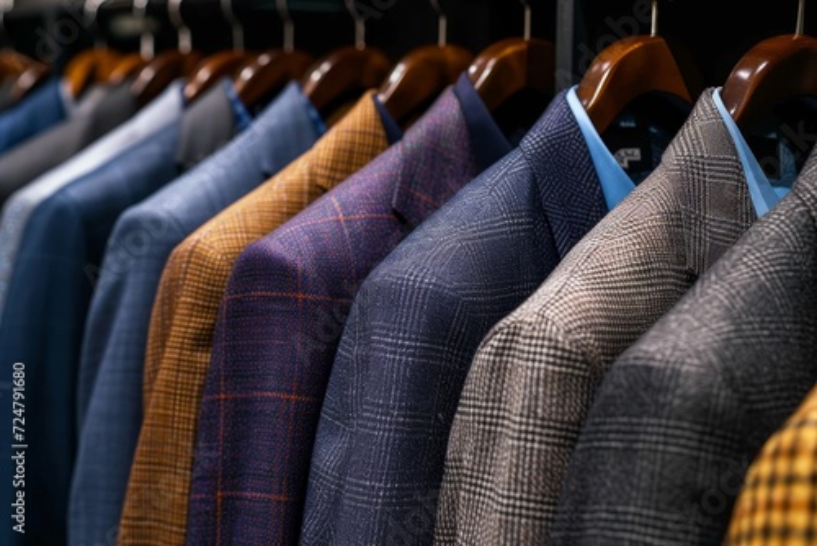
A straight line from the light blue shirt collar @ (750, 165) to the jacket collar @ (564, 174) would be 0.15 m long.
